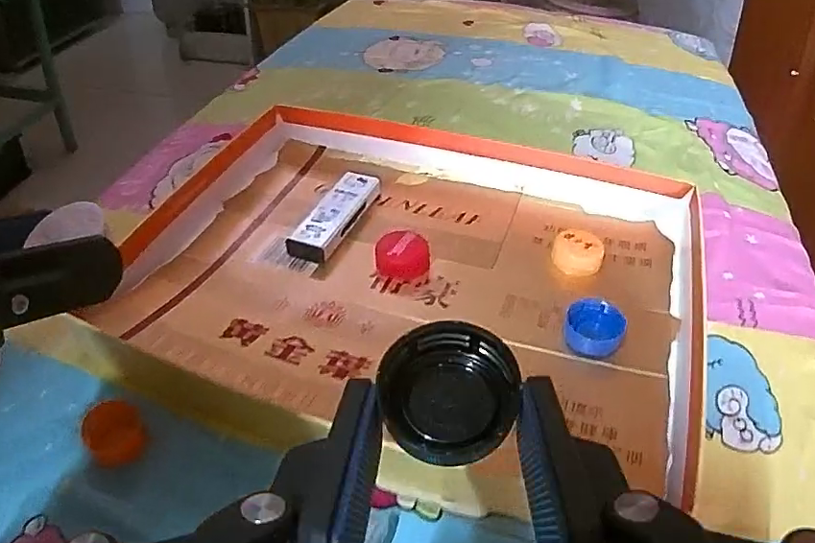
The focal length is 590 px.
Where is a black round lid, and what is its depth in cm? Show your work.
Location: (449, 380)
Opposite edges: (449, 321), (449, 465)
Apparent size = 465 - 321 = 144 px
True size: about 3.1 cm
Distance from the camera = focal length * true size / apparent size = 590 * 3.1 / 144 = 12.7 cm
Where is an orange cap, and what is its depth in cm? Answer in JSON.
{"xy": [113, 433], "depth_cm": 22.3}
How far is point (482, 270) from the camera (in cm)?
32.8
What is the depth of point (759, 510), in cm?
21.7
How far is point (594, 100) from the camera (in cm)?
51.4
